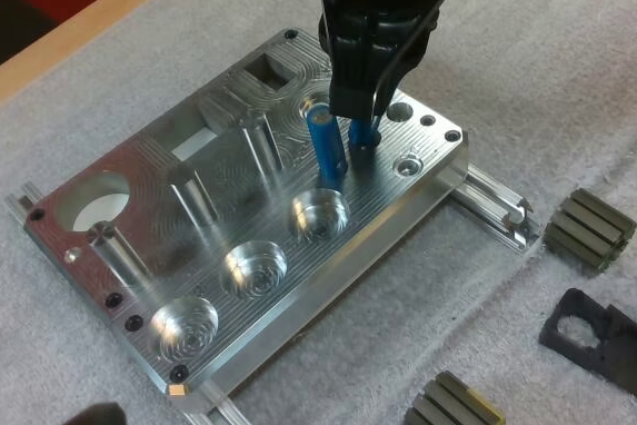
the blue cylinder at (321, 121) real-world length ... 0.05 m
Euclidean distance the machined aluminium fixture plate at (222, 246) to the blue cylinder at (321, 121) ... 0.09 m
